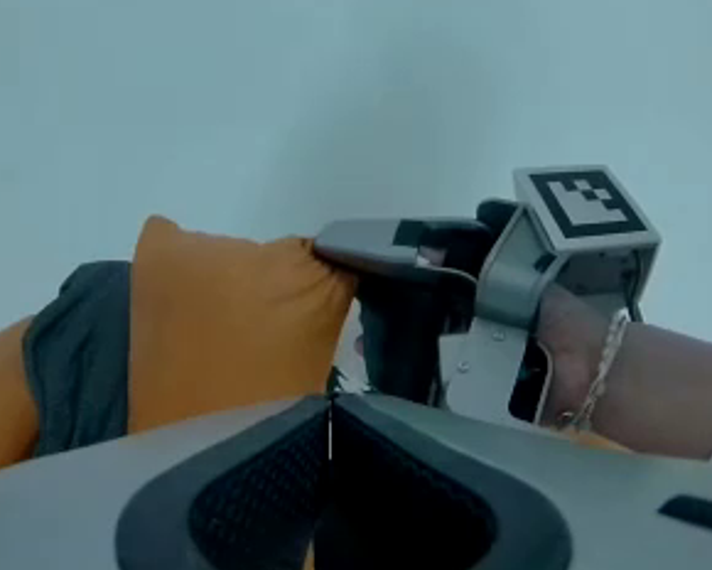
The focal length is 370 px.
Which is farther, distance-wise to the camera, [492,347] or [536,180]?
[536,180]

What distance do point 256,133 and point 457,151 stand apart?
242mm

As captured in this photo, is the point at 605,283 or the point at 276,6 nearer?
the point at 605,283

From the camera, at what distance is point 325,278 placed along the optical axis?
0.229m

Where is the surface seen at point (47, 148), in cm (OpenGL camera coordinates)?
(-34.0, 13.5, -31.2)

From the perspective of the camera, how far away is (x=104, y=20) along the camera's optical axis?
11.17 inches

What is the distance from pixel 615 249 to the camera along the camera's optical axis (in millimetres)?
163

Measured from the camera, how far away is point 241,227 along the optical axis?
39.0cm

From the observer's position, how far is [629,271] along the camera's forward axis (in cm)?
18.1

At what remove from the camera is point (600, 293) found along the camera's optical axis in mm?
194

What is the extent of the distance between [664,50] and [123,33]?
0.837 metres

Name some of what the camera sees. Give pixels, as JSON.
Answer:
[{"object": "cushion", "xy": [224, 325]}]

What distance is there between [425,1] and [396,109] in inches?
5.74

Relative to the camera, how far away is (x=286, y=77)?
353 mm

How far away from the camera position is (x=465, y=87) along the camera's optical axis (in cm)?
40.4

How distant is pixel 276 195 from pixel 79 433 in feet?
1.037

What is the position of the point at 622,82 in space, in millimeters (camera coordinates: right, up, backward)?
(431, 298, -459)

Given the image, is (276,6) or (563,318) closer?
(563,318)
